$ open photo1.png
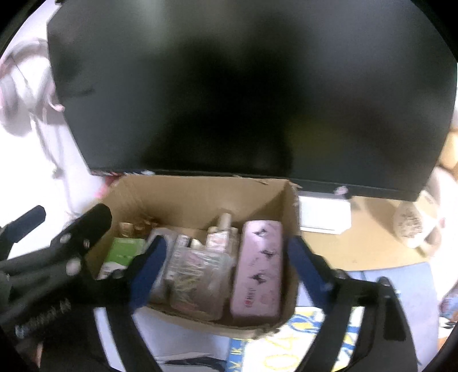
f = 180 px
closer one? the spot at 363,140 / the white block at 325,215 spot at 363,140
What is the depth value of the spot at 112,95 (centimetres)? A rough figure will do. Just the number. 20
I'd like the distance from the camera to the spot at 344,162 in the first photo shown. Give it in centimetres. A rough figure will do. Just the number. 20
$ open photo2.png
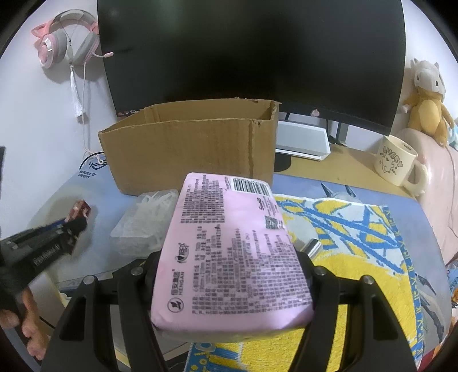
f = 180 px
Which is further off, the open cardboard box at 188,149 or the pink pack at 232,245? open cardboard box
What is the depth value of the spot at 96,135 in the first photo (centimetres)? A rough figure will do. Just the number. 26
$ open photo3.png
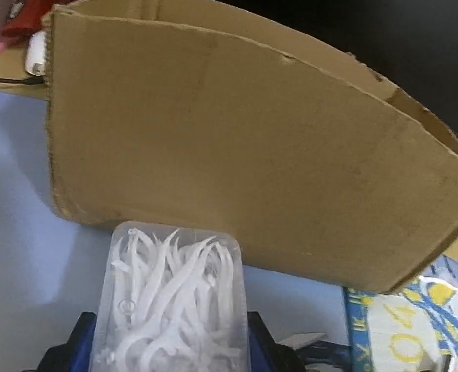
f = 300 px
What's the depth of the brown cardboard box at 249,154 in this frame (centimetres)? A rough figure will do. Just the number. 11
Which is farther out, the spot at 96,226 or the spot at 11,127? spot at 11,127
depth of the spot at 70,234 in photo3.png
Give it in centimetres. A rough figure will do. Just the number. 14
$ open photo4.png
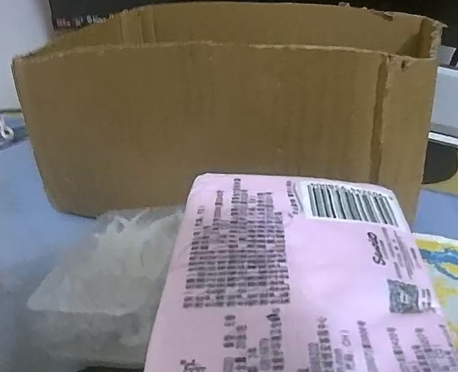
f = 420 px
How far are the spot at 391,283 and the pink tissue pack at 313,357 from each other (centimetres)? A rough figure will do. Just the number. 3
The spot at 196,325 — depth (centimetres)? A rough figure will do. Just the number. 8
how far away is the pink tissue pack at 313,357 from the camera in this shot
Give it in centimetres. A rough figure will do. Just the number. 7
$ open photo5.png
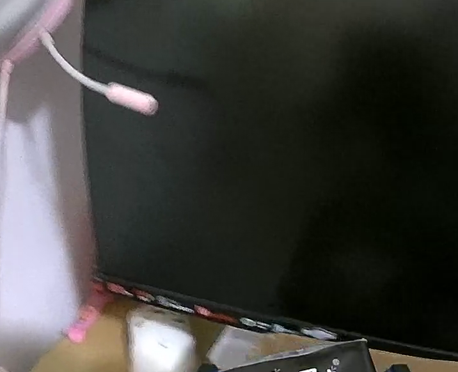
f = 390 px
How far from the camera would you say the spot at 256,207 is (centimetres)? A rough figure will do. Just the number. 23
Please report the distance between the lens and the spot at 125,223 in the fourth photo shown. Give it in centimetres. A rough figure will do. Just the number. 20
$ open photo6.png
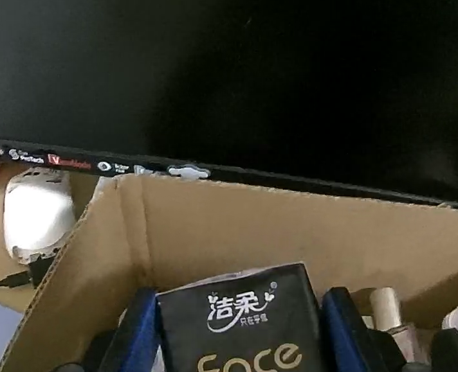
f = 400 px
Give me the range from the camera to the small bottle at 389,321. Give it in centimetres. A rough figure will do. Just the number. 19
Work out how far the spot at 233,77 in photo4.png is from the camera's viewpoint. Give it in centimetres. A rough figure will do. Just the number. 16
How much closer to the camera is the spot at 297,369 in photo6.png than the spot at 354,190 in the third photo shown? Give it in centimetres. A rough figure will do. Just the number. 2
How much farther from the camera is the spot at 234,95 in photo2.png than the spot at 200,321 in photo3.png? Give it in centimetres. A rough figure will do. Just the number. 17
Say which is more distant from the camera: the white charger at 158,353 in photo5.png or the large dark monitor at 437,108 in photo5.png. white charger
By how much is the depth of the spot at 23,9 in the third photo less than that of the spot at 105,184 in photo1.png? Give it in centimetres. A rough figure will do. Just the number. 13
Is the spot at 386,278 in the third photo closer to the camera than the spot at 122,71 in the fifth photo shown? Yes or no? yes
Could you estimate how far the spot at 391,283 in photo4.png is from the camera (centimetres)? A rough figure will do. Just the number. 9
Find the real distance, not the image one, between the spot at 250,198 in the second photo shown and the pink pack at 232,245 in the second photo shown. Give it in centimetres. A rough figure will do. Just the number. 4
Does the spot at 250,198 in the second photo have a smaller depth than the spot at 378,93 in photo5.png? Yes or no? yes
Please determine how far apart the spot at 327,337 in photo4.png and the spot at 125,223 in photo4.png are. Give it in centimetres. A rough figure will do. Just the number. 15
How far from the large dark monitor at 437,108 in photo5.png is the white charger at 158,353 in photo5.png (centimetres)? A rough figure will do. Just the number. 28
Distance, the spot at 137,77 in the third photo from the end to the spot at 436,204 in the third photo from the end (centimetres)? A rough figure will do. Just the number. 19
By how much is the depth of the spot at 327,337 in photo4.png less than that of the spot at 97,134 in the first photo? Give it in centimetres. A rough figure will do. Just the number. 18
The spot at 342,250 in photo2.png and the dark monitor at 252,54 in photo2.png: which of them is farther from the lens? dark monitor at 252,54 in photo2.png
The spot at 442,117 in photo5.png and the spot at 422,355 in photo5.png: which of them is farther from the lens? spot at 422,355 in photo5.png
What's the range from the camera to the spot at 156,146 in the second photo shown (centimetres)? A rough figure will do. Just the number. 17
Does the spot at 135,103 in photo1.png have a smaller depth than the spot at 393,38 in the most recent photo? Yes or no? no
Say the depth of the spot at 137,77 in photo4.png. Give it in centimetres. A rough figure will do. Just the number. 18
